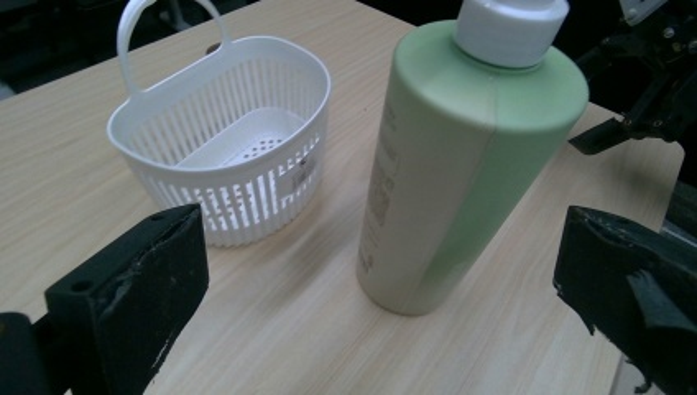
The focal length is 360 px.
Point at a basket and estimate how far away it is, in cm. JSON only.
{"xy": [222, 124], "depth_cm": 32.3}
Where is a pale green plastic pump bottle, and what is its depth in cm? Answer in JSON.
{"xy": [459, 165], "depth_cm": 14.1}
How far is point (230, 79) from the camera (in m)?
0.308
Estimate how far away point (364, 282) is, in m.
0.265
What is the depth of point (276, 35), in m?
0.508
